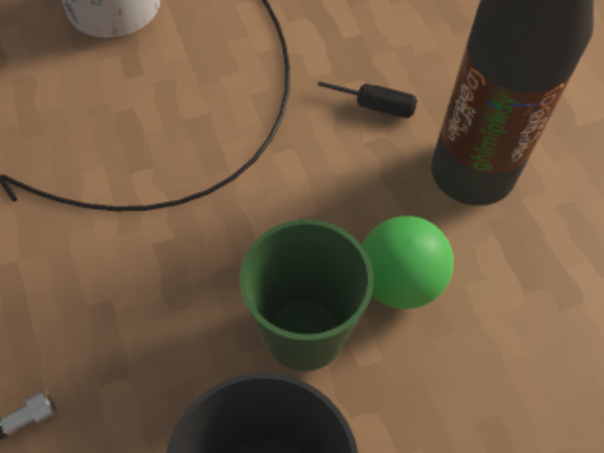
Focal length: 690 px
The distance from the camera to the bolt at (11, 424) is 387 mm.
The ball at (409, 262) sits 397 mm from the camera.
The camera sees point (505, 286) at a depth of 449 mm.
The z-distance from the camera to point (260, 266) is 382 mm.
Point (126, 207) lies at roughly 472 mm from the camera.
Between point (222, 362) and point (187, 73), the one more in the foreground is point (222, 362).
